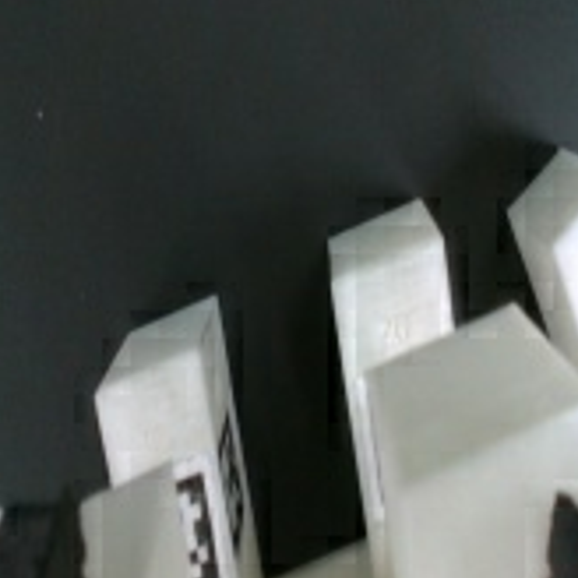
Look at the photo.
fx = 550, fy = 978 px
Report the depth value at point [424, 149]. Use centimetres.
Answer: That's 17.7 cm.
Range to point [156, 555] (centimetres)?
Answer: 10.1 cm from the camera.
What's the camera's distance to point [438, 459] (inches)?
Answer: Approximately 3.3 in.
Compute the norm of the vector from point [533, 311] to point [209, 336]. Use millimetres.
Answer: Best guess: 106 mm.
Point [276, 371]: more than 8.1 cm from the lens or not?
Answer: Yes
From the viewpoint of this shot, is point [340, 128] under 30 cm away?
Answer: Yes
